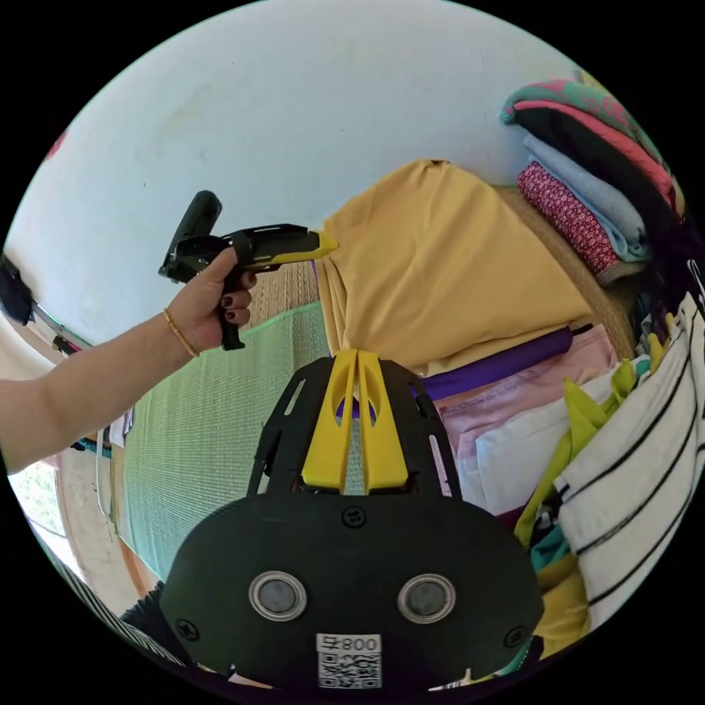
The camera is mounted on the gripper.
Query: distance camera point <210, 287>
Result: 15.5 centimeters.
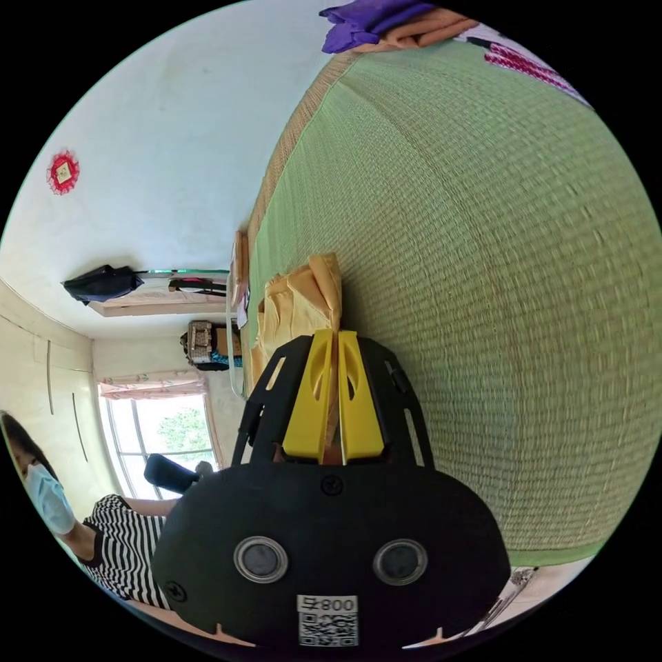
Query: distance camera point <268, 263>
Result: 54.6 centimeters.
